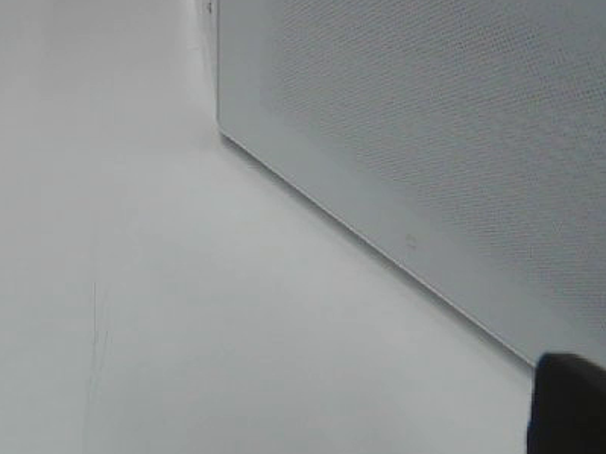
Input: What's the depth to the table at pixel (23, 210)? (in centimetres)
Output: Looks like 49.1 cm.
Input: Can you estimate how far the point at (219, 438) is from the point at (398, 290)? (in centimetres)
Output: Looks like 14.5 cm.
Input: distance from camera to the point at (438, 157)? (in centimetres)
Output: Maybe 39.8 cm.
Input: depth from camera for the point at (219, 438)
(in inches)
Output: Around 15.4 in.
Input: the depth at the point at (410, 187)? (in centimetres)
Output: It's roughly 42.5 cm from the lens.
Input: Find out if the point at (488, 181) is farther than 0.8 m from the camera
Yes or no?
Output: No.
